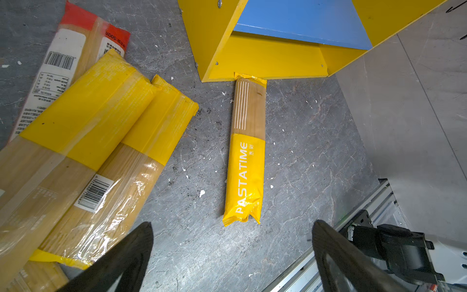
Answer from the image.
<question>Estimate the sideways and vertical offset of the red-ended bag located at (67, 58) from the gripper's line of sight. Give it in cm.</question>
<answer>You'd go 22.9 cm to the left and 7.9 cm up.</answer>
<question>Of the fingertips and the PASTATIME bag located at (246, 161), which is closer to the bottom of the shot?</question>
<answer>The fingertips are closer to the bottom edge than the PASTATIME bag located at (246, 161).</answer>
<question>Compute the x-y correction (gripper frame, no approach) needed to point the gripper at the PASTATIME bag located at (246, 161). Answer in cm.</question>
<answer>The in-plane displacement from the gripper axis to the PASTATIME bag located at (246, 161) amounts to 2.9 cm to the right and 9.3 cm down.</answer>
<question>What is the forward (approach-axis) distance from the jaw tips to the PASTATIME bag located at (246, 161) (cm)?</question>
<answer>Around 20.4 cm to go.</answer>
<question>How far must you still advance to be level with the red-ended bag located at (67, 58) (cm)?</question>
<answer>19.3 cm more.</answer>
